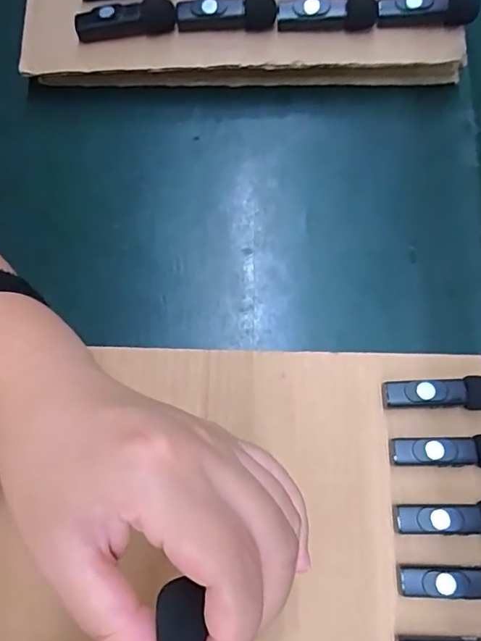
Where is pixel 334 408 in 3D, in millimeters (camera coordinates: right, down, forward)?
(56, 52, 289)

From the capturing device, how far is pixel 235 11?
0.321 metres

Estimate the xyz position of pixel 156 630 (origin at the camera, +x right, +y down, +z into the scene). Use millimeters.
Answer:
(-27, 101, 157)

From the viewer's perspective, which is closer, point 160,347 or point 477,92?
point 160,347

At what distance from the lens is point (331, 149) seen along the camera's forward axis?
0.336 meters

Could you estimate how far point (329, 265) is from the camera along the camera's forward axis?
1.045ft

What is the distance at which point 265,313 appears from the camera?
0.309 meters

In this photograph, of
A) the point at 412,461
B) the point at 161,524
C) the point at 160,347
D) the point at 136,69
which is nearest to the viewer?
the point at 161,524

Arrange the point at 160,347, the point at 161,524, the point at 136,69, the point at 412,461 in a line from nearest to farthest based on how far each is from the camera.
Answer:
the point at 161,524
the point at 412,461
the point at 160,347
the point at 136,69

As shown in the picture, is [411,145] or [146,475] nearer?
[146,475]

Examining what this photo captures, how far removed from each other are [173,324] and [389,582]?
192 millimetres

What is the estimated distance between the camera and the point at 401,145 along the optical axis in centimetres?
33.3

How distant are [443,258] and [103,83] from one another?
0.850ft

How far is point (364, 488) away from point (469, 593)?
72 mm

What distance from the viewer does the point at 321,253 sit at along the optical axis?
0.320m

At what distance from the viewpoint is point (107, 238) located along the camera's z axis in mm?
324

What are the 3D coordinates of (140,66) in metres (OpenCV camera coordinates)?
(-0.066, -0.166, 0.328)

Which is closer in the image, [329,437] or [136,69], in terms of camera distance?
[329,437]

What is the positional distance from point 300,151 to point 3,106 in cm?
20.7

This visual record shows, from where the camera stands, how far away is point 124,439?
155 millimetres

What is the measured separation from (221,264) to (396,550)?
19.8 cm

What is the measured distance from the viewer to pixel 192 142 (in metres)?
0.341

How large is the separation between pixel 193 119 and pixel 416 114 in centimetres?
15.4
